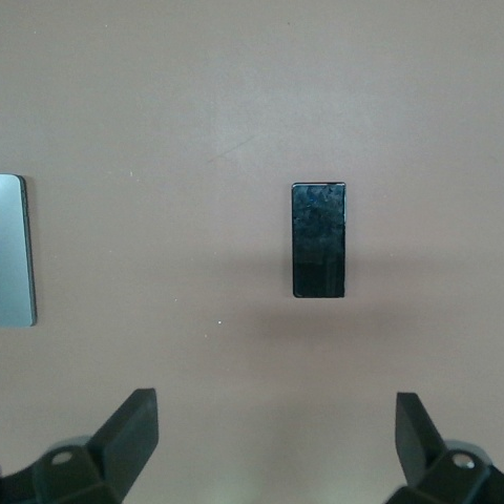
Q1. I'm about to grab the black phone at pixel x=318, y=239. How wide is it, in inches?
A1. 2.8 in.

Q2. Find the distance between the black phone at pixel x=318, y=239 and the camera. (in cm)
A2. 54.7 cm.

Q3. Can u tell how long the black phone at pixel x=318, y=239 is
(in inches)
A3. 6.1 in.

